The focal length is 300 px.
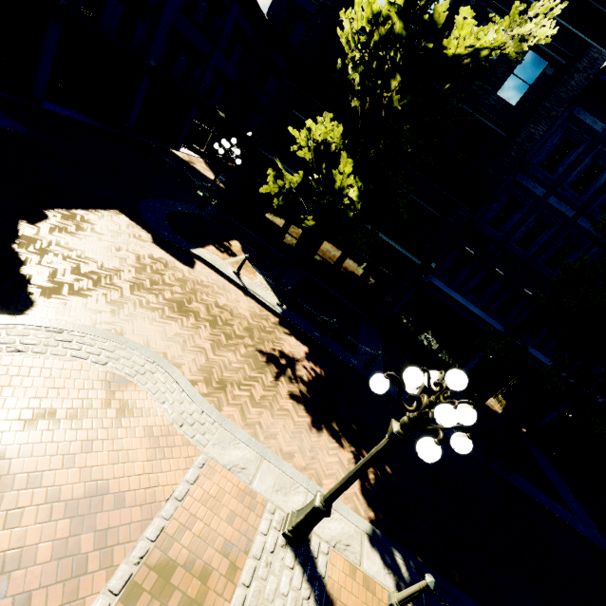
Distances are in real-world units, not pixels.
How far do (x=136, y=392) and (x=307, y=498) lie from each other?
11.7ft

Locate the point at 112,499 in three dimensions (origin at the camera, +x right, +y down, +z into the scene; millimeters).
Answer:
(-2422, 2492, 3863)

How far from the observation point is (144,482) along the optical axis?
4.23m

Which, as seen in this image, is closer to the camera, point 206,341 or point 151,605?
point 151,605

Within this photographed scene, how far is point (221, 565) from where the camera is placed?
3969 millimetres

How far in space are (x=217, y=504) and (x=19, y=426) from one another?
2850mm

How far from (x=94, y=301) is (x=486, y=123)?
1594 centimetres

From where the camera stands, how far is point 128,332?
6.36 m

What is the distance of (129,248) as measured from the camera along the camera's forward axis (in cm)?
894

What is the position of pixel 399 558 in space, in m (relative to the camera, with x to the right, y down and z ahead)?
(1.77, 4.68, 5.58)

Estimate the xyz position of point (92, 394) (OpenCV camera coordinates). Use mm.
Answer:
(-3378, 1470, 4878)

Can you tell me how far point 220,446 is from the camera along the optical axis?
5.30m

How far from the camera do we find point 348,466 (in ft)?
22.6

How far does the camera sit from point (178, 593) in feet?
11.6

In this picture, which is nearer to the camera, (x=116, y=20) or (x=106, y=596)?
(x=106, y=596)

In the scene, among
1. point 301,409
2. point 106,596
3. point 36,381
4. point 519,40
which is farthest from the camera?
point 519,40

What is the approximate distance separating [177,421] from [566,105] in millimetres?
17685

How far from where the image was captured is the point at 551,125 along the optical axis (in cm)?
1288

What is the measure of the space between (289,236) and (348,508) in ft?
43.2

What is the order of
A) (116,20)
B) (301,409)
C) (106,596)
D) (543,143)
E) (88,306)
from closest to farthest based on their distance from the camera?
1. (106,596)
2. (88,306)
3. (301,409)
4. (543,143)
5. (116,20)

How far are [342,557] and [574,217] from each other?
16412 millimetres

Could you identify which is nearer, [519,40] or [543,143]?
[519,40]

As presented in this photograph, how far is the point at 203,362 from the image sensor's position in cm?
693
